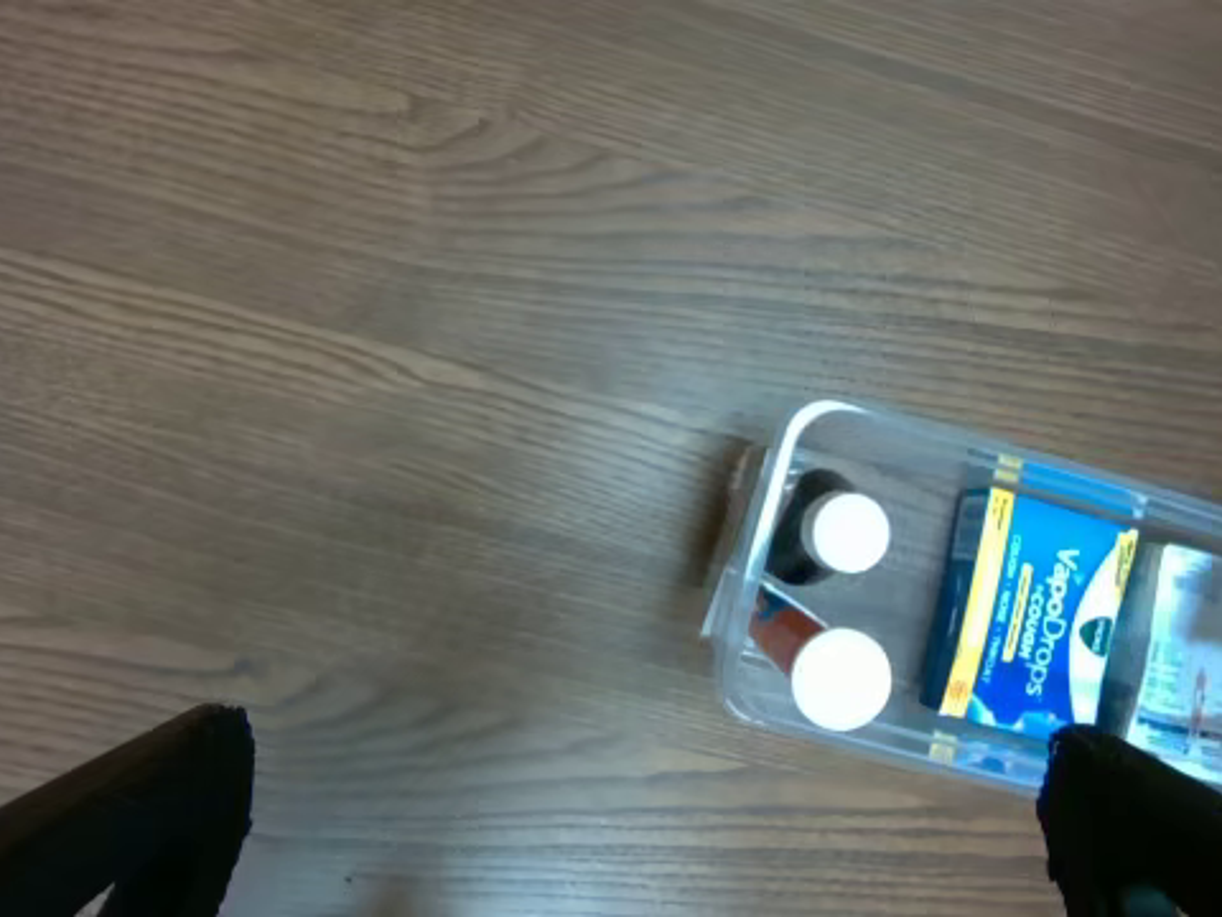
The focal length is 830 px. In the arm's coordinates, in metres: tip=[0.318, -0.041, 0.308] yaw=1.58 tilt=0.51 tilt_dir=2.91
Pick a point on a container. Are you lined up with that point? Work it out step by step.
Container: pixel (915, 462)
Going straight down, the gripper lands at: (557, 553)
Offset right in the image ≈ 0.184 m
Offset up in the image ≈ 0.046 m
Image right, in the arm's axes = (cos(yaw), sin(yaw)) = (cos(1.58), sin(1.58)) = (-0.009, 1.000)
Image up, in the arm's axes = (-sin(yaw), cos(yaw)) = (-1.000, -0.009)
Move = offset right · image right + offset up · image up = 0.184 · (-0.009, 1.000) + 0.046 · (-1.000, -0.009) = (-0.048, 0.184) m
New position = tip + move = (0.318, -0.041) + (-0.048, 0.184) = (0.270, 0.143) m
Length of the move = √((-0.048)² + 0.184²) = 0.190 m
Lined up (within 0.02 m)? 0.190 ≥ 0.02, so no
